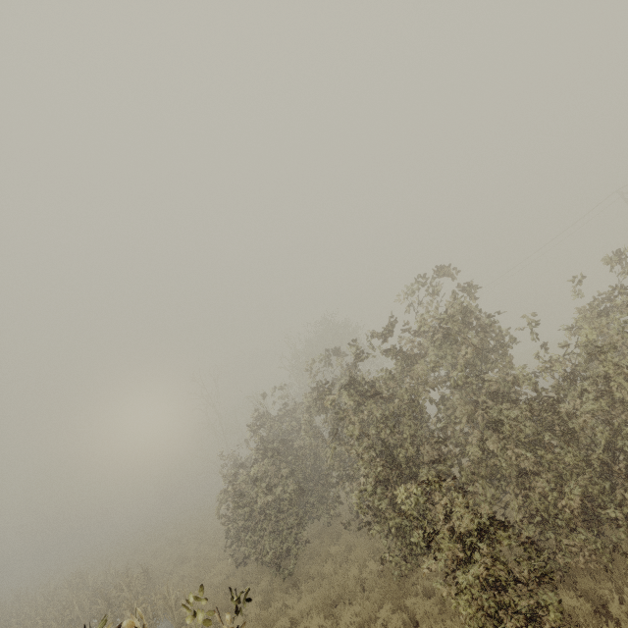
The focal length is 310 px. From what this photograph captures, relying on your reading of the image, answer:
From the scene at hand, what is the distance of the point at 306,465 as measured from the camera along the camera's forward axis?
14891mm

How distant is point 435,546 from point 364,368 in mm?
29050

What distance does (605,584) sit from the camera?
5973 millimetres

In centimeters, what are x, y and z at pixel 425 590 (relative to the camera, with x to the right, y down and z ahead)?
(284, 705, 802)

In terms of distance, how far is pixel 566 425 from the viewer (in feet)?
21.8

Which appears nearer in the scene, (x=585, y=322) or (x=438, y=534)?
(x=438, y=534)

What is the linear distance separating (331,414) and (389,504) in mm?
4271

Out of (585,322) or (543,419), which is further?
(585,322)

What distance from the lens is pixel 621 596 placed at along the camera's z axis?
580 centimetres

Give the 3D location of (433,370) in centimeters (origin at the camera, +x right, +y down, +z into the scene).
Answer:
(340, 161, 896)

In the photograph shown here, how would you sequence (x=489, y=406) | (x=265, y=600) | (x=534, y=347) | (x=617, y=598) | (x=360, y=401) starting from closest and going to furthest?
1. (x=617, y=598)
2. (x=489, y=406)
3. (x=360, y=401)
4. (x=265, y=600)
5. (x=534, y=347)

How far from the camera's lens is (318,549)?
1229 cm

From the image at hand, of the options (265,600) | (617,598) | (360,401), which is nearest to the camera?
(617,598)

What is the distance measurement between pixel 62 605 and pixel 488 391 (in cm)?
2215

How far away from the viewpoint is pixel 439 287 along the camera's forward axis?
9.96 meters

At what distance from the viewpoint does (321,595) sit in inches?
345

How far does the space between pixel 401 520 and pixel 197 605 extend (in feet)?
29.9

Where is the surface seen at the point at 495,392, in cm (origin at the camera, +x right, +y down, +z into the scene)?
(435, 187, 754)

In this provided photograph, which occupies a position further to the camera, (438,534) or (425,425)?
(425,425)

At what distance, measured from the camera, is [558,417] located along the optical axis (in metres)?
6.70

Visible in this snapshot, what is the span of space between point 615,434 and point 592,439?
0.41m

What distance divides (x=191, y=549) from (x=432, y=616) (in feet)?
61.5

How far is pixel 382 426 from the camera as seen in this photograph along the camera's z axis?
7.80m
